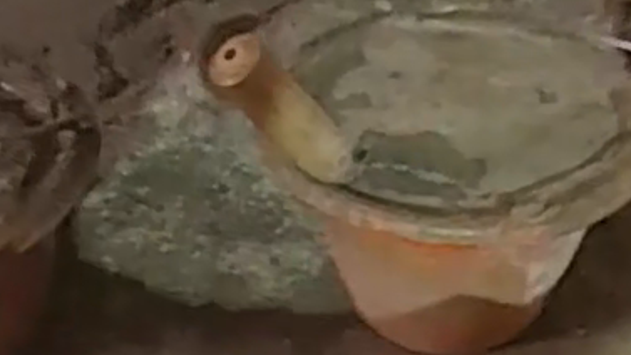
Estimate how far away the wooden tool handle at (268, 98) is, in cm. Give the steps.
Edge pixels: (220, 44), (343, 182)
Actual span ≈ 10.9 cm
Span in the image = √((343 - 220)² + (182 - 44)²) = 185 px
Focal length ≈ 1050 px
Distance from the camera = focal length · actual span / span in the image = 1050 · 10.9 / 185 = 61.9 cm
